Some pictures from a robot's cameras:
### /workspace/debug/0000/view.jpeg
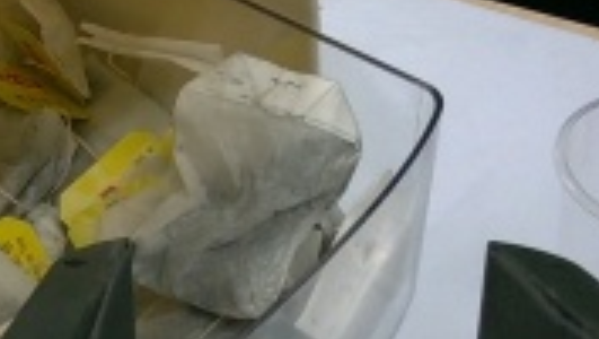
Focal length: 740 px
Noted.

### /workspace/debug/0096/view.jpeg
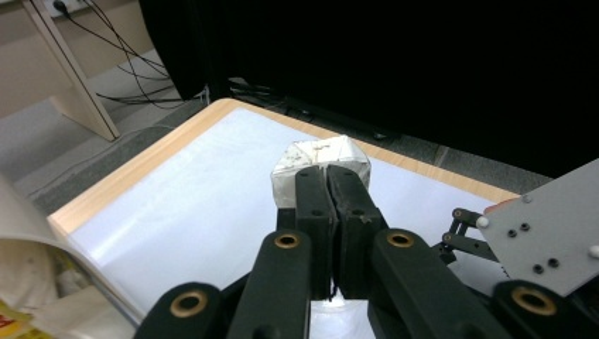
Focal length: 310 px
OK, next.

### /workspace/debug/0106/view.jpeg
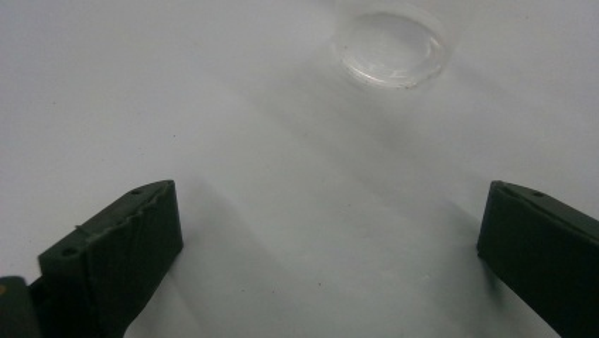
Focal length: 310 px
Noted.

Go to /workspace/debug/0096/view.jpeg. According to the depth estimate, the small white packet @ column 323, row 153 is 0.136 m from the camera.
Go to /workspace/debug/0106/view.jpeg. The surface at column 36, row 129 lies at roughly 0.113 m from the camera.
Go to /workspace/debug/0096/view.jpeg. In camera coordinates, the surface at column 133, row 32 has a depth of 1.454 m.
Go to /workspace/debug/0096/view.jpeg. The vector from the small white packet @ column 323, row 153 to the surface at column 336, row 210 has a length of 0.053 m.
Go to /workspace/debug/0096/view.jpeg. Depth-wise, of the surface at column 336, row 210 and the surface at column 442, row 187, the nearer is the surface at column 336, row 210.
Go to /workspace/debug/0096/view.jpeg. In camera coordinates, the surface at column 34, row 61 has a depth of 1.258 m.
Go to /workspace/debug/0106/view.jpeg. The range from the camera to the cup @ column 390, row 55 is 0.132 m.
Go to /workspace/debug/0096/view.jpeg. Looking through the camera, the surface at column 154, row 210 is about 0.357 m away.
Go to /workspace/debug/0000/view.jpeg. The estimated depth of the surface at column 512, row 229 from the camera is 0.336 m.
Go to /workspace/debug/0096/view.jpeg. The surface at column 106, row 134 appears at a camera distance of 1.579 m.
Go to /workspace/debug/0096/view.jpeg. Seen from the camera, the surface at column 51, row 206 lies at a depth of 1.269 m.
